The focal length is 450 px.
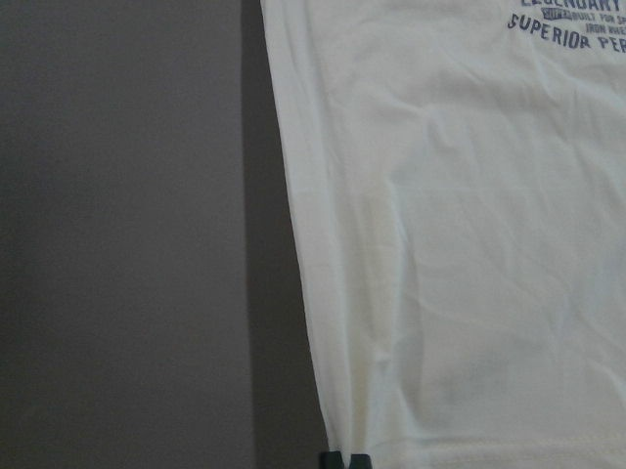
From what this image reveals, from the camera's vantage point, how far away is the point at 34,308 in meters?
0.194

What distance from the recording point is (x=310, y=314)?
0.181 meters

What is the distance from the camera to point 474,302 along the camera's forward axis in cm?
21.6

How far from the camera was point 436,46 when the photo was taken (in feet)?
0.808

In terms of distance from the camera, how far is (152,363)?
0.641 ft

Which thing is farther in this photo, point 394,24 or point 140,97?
point 394,24

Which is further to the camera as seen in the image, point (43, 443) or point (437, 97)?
point (437, 97)

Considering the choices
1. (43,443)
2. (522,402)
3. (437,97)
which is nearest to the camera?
(43,443)

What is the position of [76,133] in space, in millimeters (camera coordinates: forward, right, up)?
(214, -111, 49)

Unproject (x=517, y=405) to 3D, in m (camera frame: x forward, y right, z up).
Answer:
(0.207, 0.093, -0.077)

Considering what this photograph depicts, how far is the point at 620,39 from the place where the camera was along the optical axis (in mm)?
264

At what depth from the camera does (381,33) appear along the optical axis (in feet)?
0.800

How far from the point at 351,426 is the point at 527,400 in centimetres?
9.4

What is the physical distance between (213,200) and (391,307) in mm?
96

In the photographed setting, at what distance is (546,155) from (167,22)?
209mm

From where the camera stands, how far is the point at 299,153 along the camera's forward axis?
0.702ft

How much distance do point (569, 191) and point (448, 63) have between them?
0.305ft

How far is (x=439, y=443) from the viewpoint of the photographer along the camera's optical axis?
0.643 ft

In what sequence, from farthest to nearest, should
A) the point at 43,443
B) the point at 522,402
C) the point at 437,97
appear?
the point at 437,97
the point at 522,402
the point at 43,443

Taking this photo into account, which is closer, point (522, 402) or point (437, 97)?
point (522, 402)

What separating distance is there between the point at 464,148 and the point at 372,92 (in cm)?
5.5

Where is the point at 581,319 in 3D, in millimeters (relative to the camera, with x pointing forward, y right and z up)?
(221, 130, -40)

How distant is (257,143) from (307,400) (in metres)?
0.123
